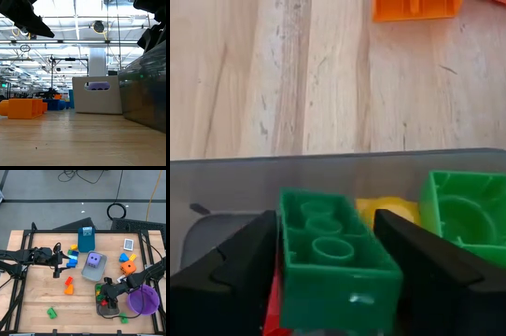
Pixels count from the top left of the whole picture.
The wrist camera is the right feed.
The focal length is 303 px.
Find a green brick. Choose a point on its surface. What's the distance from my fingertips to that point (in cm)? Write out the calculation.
Where the fingertips would meet: pixel (324, 221), depth ≈ 10.9 cm
Green brick: pixel (332, 257), depth ≈ 7.8 cm
Forward = object depth - fingertip depth = 7.8 - 10.9 = -3.1 cm
Right of the fingertips ≈ -0.1 cm
Down from the fingertips ≈ 0.4 cm
Distance = √(forward² + right² + down²) = √((-3.1)² + (-0.1)² + 0.4²) = 3.1 cm
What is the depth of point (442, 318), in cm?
6.4
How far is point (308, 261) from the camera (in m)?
0.082
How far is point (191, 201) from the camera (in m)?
0.178
